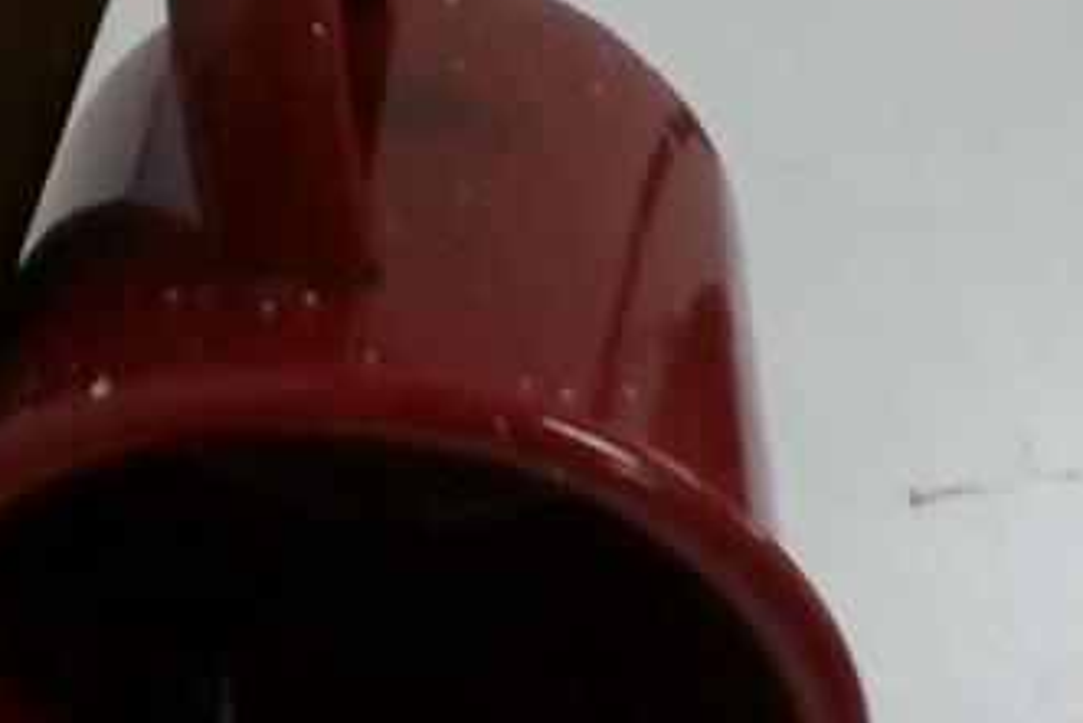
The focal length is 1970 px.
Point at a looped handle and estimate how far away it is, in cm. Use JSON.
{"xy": [256, 17], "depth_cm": 15.8}
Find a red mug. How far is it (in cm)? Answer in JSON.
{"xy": [368, 410], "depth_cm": 15.6}
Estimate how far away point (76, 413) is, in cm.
16.1
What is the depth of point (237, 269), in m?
0.167
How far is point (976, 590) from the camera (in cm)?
39.0
